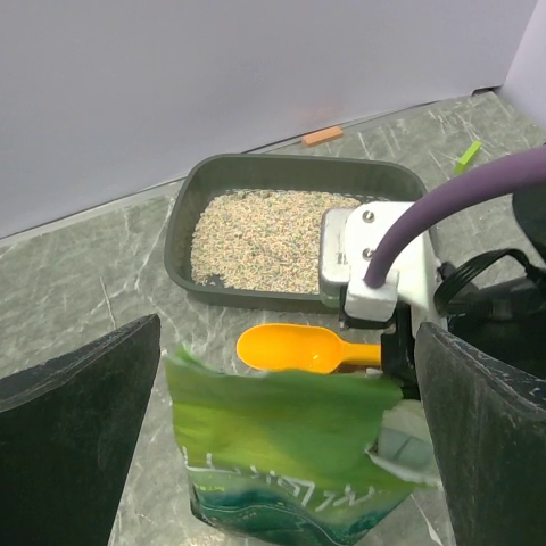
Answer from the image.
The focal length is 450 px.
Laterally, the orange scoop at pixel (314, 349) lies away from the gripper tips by 1.5 cm to the right.
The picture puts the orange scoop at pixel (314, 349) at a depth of 53.4 cm.
